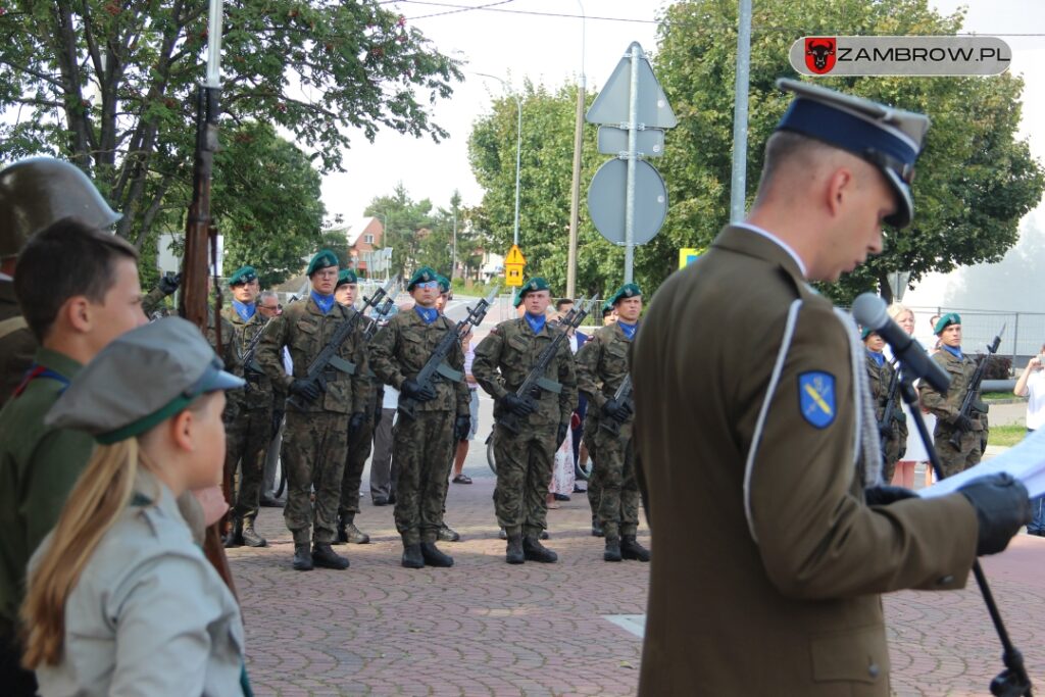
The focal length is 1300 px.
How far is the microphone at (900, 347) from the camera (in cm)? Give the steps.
Edge pixels: (856, 298), (948, 389)
Physical size across the view ≈ 25.9 cm
Size in the image = √((948 - 856)² + (389 - 298)²) = 129 px
Depth = focal length · physical size / size in the image = 1300 · 25.9 / 129 = 261.0 cm
